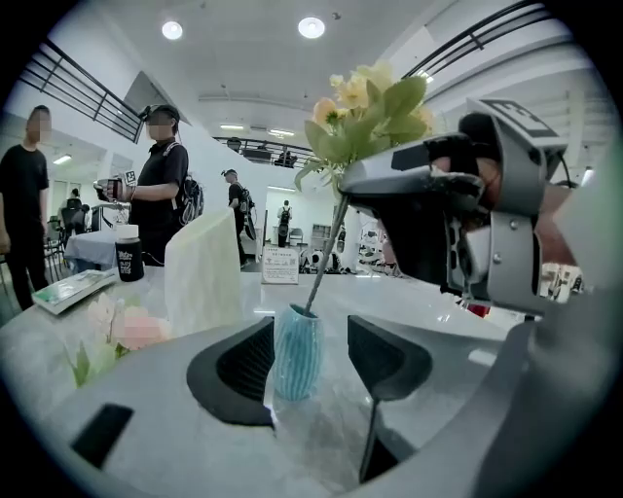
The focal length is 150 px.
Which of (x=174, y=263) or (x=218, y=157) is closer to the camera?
(x=174, y=263)

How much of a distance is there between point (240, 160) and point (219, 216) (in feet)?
12.579

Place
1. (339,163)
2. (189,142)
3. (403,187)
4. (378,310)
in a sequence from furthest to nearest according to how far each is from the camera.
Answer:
(189,142) → (378,310) → (339,163) → (403,187)

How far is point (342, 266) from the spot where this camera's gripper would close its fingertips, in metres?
3.047

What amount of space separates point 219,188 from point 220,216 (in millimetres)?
3519

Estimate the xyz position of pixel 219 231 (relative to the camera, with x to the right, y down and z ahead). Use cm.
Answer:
(-7.0, -1.0, 10.1)

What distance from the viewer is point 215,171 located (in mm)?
2699

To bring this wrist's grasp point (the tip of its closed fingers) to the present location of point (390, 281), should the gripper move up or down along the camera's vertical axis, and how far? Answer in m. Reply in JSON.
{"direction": "down", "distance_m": 0.116}

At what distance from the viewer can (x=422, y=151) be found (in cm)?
9.1

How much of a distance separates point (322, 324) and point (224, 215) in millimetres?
281

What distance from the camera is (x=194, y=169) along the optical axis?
248.1cm

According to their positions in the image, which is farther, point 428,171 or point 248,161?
point 248,161

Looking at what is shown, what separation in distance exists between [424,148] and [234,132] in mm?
8036

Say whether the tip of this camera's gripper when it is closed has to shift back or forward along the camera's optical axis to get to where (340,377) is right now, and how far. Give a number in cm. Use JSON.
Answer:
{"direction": "forward", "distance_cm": 5.4}

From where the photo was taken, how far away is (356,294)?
1.499ft

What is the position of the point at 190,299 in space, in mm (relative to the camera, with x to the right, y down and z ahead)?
(-91, 41, 89)

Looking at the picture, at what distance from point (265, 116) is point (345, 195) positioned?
7.488 metres

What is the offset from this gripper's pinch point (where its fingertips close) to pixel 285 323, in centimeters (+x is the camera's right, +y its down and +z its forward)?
(-3.1, 1.7, 1.1)

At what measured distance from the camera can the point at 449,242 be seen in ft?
0.369

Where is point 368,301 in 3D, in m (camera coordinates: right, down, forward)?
(0.171, 0.170, 0.413)

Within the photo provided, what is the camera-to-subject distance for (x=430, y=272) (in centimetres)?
12.4

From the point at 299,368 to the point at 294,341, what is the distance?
0.030m

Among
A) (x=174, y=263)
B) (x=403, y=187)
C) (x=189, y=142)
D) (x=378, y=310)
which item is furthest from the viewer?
(x=189, y=142)

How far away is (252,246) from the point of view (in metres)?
3.075

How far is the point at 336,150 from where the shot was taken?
13.4 centimetres

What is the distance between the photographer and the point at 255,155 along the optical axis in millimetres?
4376

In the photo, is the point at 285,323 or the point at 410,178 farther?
the point at 285,323
